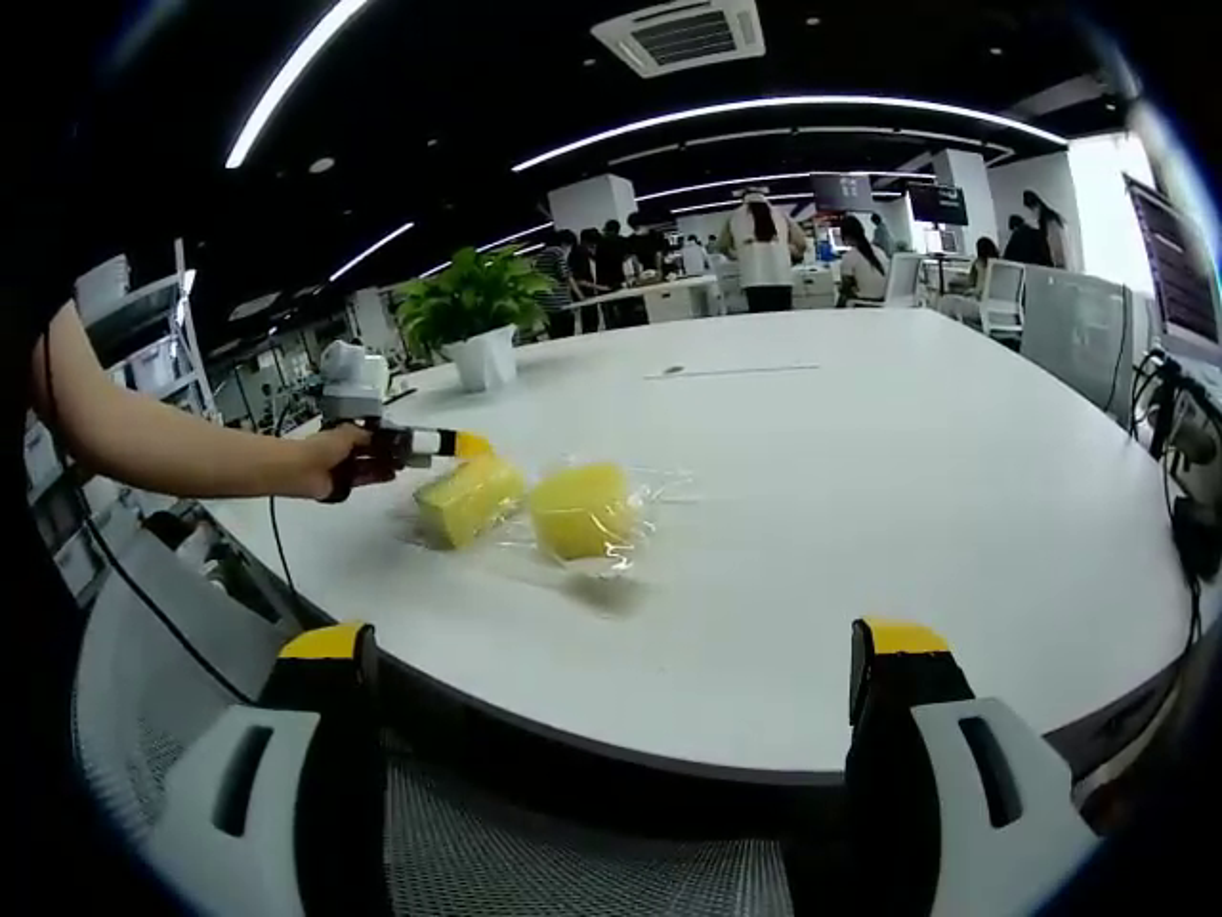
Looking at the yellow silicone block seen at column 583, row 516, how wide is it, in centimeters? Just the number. 7.3
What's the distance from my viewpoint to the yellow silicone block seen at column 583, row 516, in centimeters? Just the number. 27.6
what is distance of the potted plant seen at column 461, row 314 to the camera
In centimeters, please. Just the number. 79.2
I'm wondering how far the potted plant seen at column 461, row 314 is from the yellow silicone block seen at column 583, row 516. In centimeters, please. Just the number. 69.1
